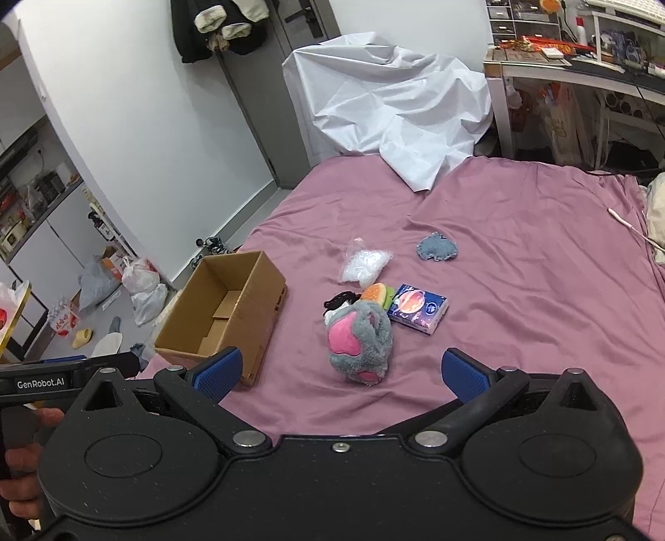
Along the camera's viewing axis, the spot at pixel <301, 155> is 156.3 cm out.
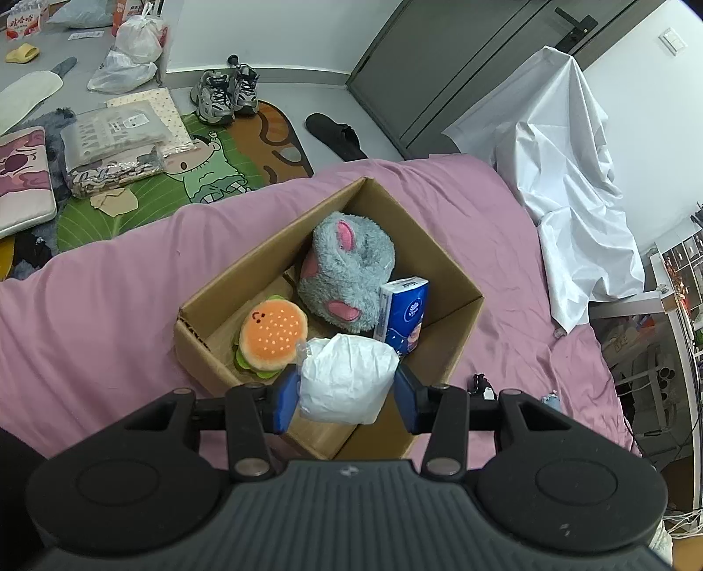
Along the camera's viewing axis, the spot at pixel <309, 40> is 100.1 cm out.
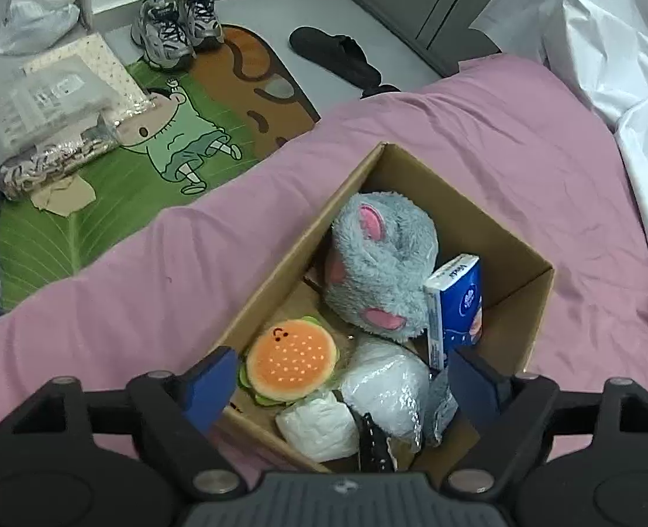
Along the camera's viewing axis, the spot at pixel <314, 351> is 25.6 cm out.
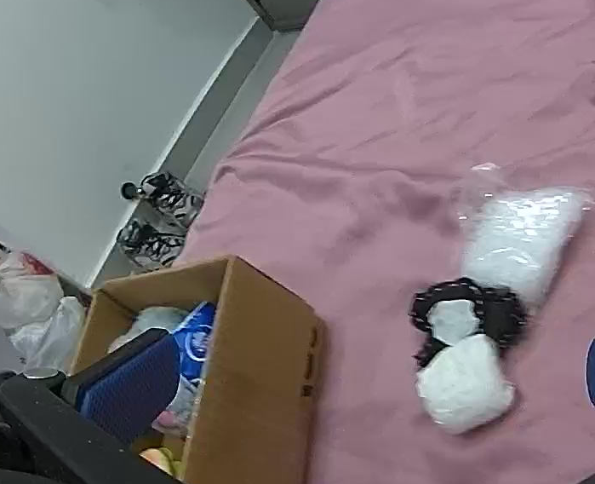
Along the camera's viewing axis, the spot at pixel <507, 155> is 38.4 cm out.
